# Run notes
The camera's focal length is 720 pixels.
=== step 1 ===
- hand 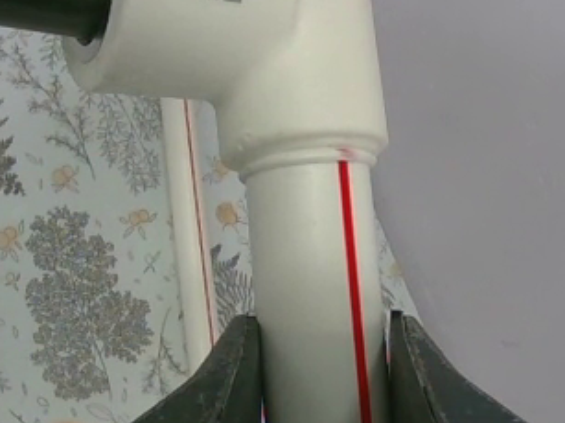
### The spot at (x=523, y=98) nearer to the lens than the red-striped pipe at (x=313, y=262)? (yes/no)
No.

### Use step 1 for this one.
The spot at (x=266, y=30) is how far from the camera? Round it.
Approximately 13 cm.

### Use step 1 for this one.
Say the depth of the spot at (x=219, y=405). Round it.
Approximately 10 cm.

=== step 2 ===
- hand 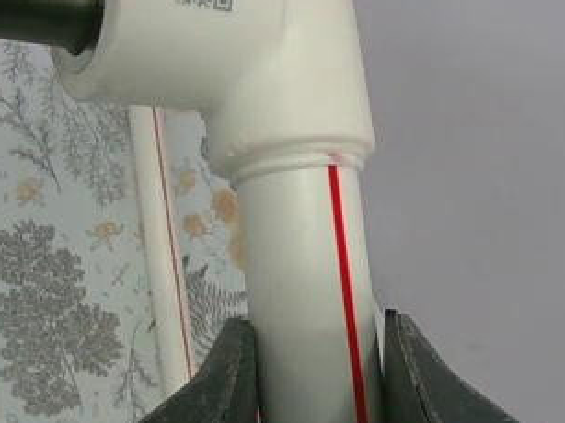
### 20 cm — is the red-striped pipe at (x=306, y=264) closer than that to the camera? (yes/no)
Yes.

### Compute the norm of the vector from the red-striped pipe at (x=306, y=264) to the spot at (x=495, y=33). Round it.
Approximately 47 cm.

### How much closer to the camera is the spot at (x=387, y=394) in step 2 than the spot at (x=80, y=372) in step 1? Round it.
37 cm.

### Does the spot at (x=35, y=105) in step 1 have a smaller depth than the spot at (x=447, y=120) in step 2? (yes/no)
Yes.

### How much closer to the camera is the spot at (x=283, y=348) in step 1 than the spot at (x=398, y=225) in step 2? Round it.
54 cm.

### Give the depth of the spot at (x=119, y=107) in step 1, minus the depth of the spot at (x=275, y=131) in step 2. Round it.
42 cm.

